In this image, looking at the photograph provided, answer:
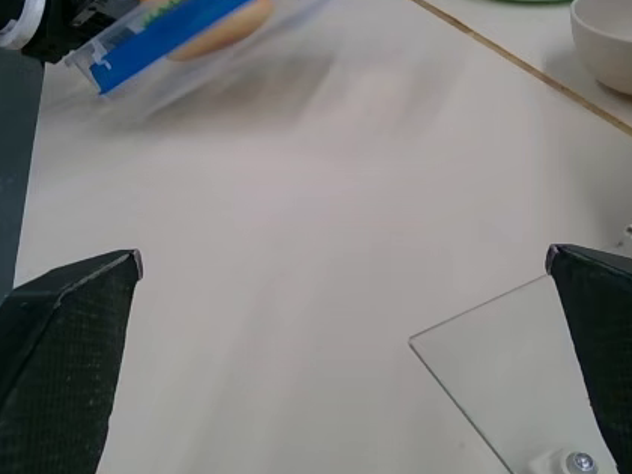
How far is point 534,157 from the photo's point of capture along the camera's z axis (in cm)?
37.3

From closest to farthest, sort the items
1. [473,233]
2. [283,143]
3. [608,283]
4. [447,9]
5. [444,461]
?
[608,283], [444,461], [473,233], [283,143], [447,9]

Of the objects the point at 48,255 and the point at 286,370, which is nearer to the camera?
the point at 286,370

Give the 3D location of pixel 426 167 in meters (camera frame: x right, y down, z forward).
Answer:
(0.071, -0.045, 0.383)

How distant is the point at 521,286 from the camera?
290 mm

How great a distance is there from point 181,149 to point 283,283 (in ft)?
0.589

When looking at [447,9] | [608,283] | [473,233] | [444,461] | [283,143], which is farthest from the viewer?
[447,9]

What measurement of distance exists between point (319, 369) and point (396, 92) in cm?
27.3

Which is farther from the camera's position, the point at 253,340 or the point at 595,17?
the point at 595,17

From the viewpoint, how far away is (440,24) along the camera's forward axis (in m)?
0.566

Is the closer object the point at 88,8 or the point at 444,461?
the point at 444,461

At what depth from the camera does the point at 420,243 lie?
32.5 cm

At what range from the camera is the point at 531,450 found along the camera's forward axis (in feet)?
0.737

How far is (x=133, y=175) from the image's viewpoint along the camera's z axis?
427mm

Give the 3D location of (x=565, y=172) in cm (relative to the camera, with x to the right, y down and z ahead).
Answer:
(15.0, -3.9, 35.5)

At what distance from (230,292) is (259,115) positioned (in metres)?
0.198

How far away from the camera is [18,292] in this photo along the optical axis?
3.06 inches

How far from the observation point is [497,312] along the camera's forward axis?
0.918 ft

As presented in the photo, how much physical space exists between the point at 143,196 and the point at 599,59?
1.070 ft

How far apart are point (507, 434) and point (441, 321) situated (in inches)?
2.49

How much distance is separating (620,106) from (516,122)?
0.236 ft

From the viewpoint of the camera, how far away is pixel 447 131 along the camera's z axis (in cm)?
41.3

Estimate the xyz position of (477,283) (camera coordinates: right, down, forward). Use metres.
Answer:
(0.080, 0.023, 0.296)
